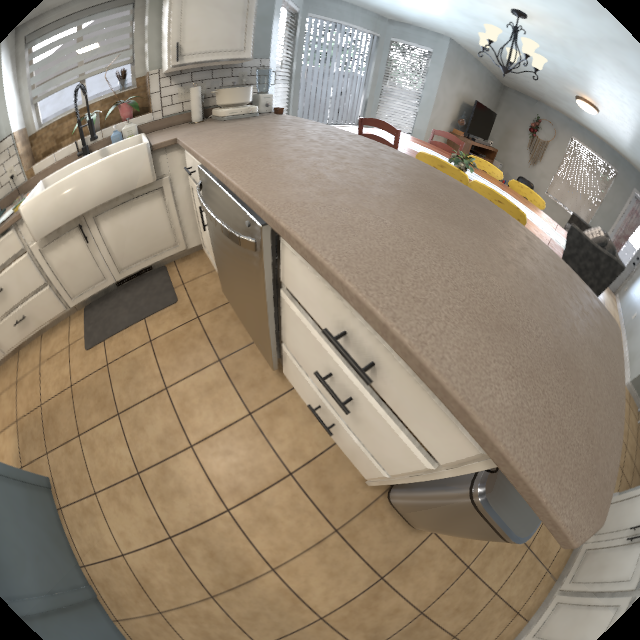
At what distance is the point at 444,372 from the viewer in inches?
12.13

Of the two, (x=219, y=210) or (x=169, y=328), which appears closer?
(x=219, y=210)

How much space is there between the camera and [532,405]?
28.2cm

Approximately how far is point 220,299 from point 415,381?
1390mm

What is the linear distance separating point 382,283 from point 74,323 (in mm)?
2073

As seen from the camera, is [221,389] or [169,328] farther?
[169,328]

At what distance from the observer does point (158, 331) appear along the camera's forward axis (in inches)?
51.93

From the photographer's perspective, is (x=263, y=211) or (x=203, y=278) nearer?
(x=263, y=211)

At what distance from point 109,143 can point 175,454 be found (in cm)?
205.1

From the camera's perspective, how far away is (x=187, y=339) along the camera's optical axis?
131.6cm

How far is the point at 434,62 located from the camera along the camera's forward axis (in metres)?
1.940

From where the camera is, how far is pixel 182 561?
0.628 m

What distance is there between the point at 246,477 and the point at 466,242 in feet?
3.871

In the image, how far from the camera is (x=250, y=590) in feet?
1.977

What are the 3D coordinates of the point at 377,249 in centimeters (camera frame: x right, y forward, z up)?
(10.7, 45.2, 13.1)

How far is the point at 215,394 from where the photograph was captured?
1152 millimetres

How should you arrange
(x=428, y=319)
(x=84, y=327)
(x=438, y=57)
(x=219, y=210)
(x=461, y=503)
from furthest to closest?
(x=438, y=57) > (x=84, y=327) > (x=219, y=210) > (x=461, y=503) > (x=428, y=319)

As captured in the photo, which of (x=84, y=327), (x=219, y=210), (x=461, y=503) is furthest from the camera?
(x=84, y=327)

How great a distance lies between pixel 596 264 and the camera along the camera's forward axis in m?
1.886

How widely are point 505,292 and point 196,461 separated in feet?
4.211

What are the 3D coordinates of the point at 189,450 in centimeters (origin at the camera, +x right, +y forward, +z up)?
(-60.3, 96.4, -60.3)

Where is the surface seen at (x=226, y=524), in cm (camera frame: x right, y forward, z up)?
(-39.8, 78.8, -87.1)

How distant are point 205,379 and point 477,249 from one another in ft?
4.167
